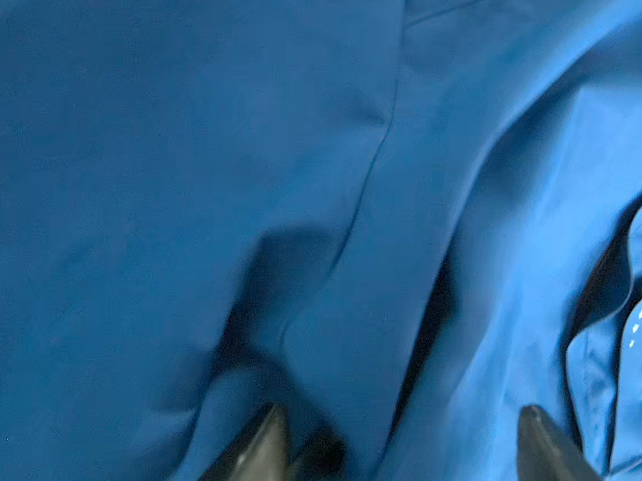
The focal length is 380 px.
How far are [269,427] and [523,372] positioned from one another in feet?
0.396

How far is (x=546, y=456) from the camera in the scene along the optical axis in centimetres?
7.0

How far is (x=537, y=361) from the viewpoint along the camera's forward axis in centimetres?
15.8

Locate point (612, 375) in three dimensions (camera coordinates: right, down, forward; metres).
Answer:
(0.141, 0.062, 0.164)

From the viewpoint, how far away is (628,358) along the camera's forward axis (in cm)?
15.9

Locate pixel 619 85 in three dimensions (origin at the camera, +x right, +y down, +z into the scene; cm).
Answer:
(9.8, -4.8, 10.5)

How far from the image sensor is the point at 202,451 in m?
0.126

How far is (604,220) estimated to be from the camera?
0.134 m

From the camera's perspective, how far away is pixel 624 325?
0.153 m

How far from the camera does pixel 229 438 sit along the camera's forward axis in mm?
125

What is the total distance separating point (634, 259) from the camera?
0.471 ft

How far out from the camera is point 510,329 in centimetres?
12.4

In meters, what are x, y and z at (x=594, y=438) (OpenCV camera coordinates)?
(0.134, 0.091, 0.169)
